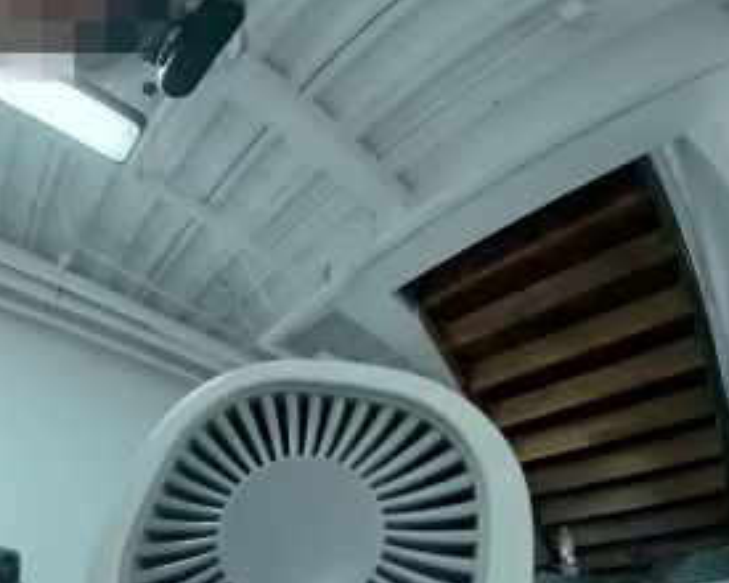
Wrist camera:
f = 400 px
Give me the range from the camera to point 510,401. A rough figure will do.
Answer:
226 cm, roughly.
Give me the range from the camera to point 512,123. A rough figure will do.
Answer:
162 cm, roughly.
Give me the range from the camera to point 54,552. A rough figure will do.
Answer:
134 cm, roughly.
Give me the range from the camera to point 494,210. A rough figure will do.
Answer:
168 cm, roughly.
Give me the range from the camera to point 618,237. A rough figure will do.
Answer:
178 cm, roughly.
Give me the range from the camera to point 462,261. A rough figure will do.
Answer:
210 cm, roughly.
